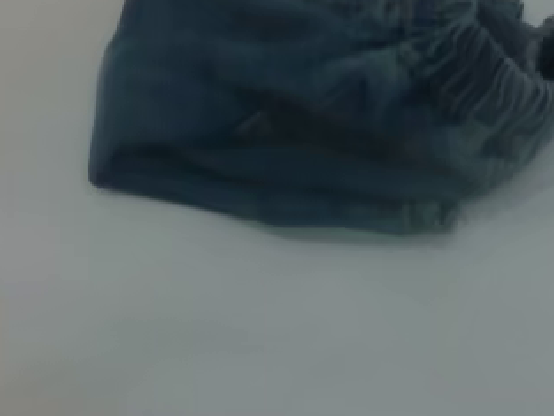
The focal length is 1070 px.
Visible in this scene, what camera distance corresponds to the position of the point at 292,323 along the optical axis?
22.45 inches

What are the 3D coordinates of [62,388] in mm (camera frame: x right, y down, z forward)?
(-114, 97, 580)

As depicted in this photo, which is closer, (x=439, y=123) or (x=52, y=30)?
(x=439, y=123)

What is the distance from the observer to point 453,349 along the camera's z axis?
0.54 m

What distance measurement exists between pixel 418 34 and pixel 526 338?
0.17 m

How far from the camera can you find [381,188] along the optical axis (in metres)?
0.58

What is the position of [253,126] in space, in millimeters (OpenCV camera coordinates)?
(-13, -45, 599)

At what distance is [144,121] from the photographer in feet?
2.06

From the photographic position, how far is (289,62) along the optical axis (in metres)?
0.59

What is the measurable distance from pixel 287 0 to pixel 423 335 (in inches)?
8.30

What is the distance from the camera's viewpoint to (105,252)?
0.62 meters

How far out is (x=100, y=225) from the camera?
635 mm

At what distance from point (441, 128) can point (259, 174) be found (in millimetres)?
111

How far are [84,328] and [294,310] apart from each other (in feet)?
0.39

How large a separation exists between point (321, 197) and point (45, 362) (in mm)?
175

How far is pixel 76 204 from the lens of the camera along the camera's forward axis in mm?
648

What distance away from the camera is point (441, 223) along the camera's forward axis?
575mm

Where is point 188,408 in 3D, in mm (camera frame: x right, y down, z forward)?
(-46, 104, 557)

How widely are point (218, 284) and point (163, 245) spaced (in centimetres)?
4.5
